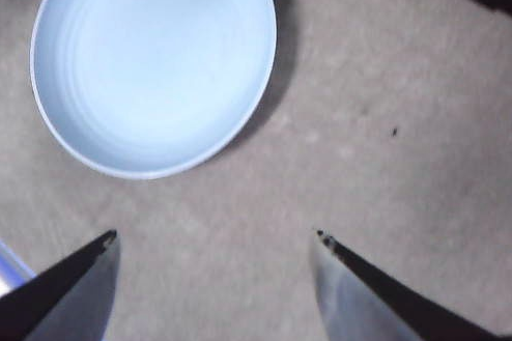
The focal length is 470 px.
For alignment with the plate seen at (153, 44), how should the TCP move across and up or down in its own frame? That's 55 mm to the left and 17 mm up.
Ignoring left-right and up-down, how far ahead of the fingers along the gripper's pointing direction is the plate seen at (153, 44)? 268 mm forward.
